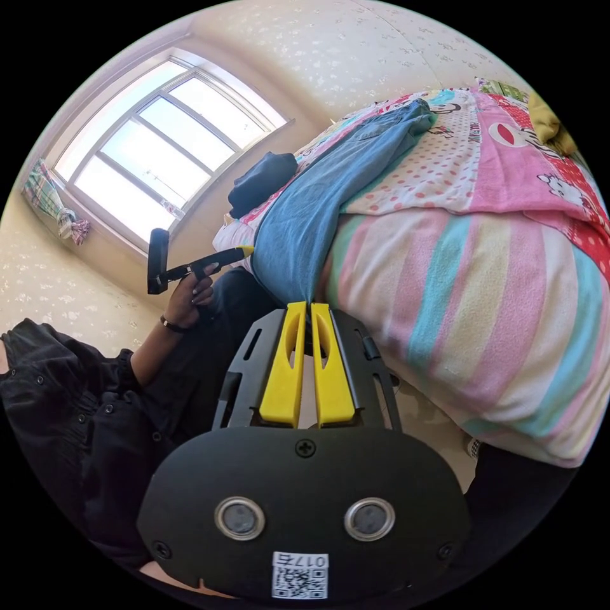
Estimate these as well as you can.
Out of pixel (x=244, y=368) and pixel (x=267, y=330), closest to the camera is pixel (x=244, y=368).
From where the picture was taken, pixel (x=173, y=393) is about 247 mm away.
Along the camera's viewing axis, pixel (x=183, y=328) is 298 mm out.
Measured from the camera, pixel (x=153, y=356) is 271 mm away.
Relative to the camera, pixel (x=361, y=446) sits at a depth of 44 mm.
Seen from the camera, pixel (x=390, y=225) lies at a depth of 132 mm.
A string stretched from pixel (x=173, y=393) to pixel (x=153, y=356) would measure 90 mm.
